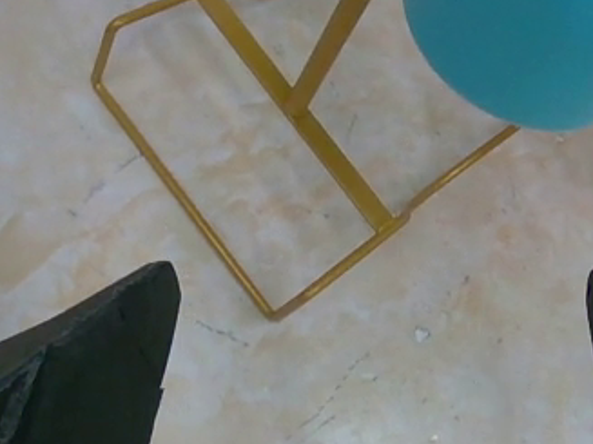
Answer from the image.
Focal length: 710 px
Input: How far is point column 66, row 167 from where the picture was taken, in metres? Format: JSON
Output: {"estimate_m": 0.35}
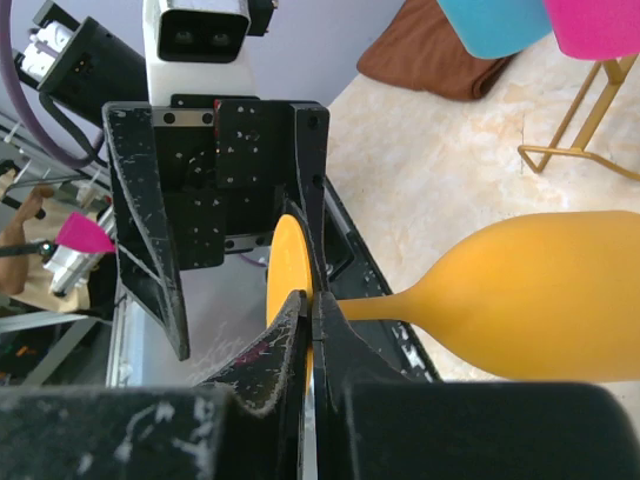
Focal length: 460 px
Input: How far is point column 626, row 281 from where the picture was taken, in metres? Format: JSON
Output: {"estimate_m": 0.18}
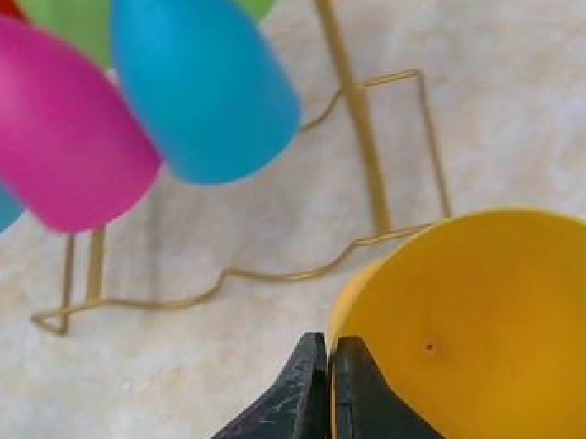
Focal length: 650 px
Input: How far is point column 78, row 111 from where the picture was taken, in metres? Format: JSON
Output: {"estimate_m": 0.33}
